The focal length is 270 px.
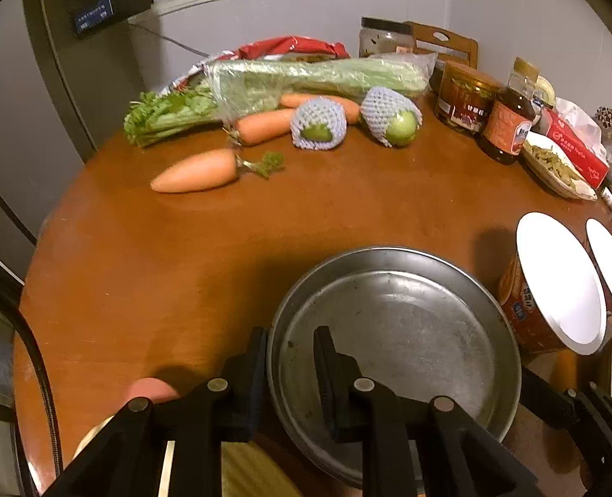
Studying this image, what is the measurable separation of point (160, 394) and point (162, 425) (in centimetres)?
5.4

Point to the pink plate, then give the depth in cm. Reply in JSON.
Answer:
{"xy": [153, 389], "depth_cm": 10.2}

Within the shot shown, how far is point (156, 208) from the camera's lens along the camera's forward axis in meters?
0.215

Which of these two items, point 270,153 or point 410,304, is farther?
point 270,153

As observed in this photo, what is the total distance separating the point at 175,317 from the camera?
0.502 feet

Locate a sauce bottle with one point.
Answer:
[510, 117]

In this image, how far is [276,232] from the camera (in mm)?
195

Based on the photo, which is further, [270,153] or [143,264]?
[270,153]

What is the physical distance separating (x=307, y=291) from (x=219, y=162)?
0.138m

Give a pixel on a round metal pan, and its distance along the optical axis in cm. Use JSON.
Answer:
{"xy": [402, 344], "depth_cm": 13.6}

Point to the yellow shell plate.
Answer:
(261, 490)

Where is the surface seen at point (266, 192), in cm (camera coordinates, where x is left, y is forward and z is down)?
(3.4, 22.1, -4.8)

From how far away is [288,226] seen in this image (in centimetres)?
19.8

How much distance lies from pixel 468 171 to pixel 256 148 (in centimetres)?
23.8

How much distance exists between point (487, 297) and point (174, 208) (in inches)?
9.86

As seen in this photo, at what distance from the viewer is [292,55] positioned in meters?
0.283

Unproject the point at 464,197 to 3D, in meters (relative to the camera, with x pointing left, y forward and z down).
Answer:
(-0.156, 0.224, -0.052)

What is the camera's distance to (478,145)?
0.296 metres

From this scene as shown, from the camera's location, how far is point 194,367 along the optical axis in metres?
0.134

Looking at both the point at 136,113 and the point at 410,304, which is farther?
the point at 136,113

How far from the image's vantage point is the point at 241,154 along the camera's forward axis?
258 millimetres
